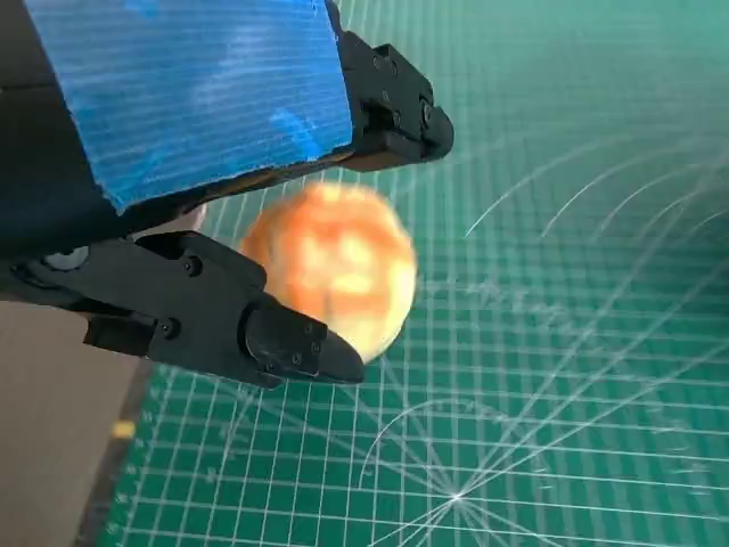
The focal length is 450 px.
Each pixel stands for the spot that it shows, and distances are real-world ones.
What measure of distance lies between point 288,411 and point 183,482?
0.04 m

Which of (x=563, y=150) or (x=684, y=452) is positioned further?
(x=563, y=150)

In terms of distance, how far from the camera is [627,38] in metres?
0.29

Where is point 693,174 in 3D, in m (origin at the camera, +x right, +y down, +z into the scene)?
(0.172, -0.053, 0.230)

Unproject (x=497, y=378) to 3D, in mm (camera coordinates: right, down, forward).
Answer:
(54, 41, 179)

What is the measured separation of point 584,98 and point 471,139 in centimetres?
7.9

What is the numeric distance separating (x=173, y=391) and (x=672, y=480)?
0.19 m

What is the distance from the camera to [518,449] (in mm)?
165

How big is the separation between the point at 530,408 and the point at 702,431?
0.06 meters

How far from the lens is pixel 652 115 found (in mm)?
254

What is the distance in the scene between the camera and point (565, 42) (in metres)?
0.29

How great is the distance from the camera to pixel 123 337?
7.9 cm

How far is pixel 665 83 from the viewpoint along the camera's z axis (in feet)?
0.88

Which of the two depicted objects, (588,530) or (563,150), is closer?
(588,530)

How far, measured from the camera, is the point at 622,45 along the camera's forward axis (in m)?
0.29

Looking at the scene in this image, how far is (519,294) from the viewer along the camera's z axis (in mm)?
198

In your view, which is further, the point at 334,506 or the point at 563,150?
the point at 563,150
